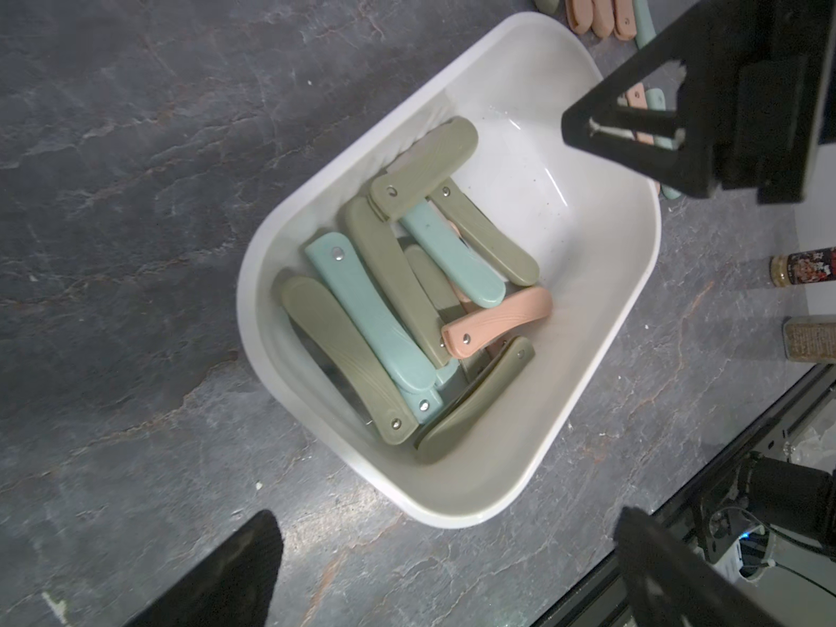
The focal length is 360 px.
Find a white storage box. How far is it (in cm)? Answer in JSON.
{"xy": [579, 211], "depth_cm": 28.4}
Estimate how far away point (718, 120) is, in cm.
13.3
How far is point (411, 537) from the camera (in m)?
0.221
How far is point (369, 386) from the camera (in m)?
0.189
